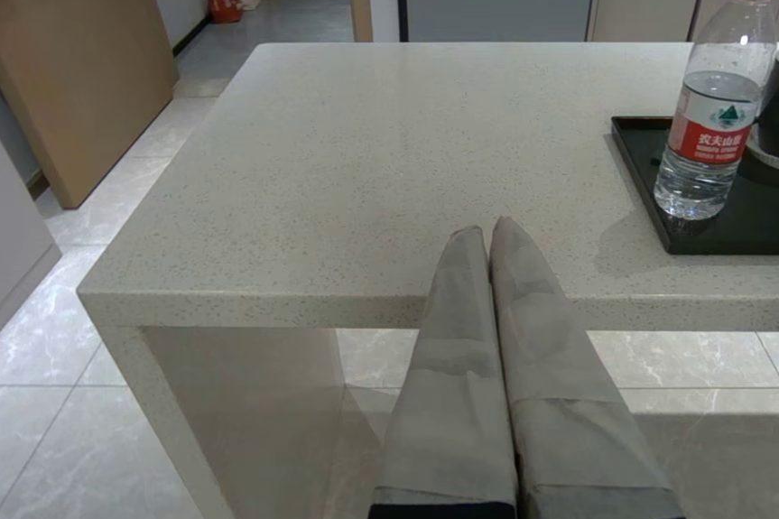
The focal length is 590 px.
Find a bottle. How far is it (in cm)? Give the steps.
Position in the image: (731, 56)
Edges: (684, 76), (759, 100)
Apparent size = √((759 - 684)² + (100 - 76)²) = 79 px
Actual size ≈ 6.1 cm
Distance = focal length · actual size / apparent size = 590 · 6.1 / 79 = 45.6 cm
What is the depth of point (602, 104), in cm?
75.5
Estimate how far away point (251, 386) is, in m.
0.78
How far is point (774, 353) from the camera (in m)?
1.55
